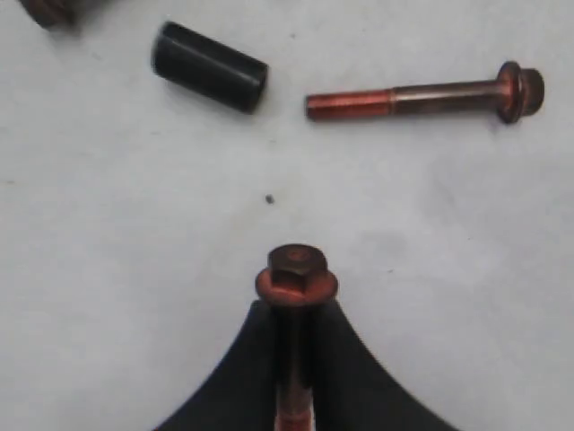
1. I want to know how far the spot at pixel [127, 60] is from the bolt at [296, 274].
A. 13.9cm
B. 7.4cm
A
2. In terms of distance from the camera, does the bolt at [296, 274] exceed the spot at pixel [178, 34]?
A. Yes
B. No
B
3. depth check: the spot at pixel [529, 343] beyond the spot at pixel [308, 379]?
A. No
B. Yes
B
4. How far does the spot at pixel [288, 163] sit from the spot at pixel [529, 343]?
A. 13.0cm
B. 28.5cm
A
